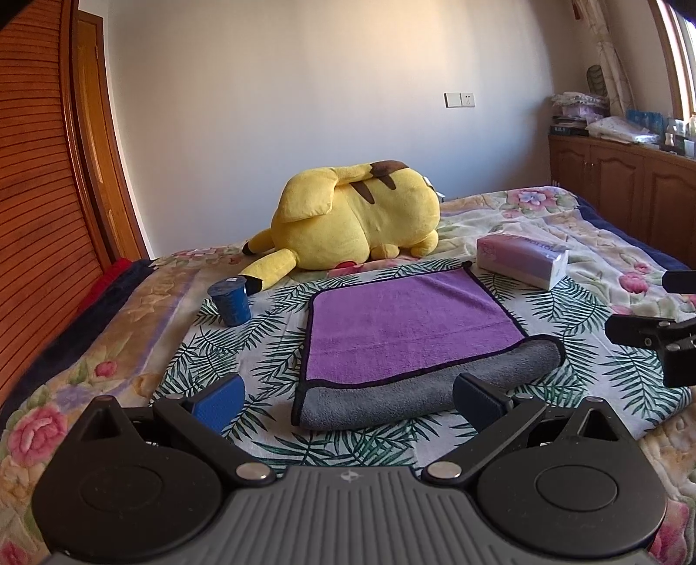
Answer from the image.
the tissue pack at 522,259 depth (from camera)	0.483 m
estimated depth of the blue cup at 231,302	0.495 m
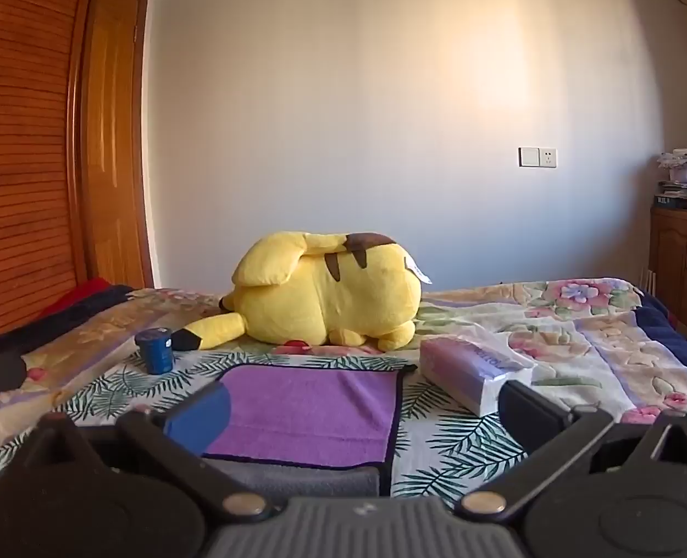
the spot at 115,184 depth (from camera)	1.738 m
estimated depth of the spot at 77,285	0.972 m
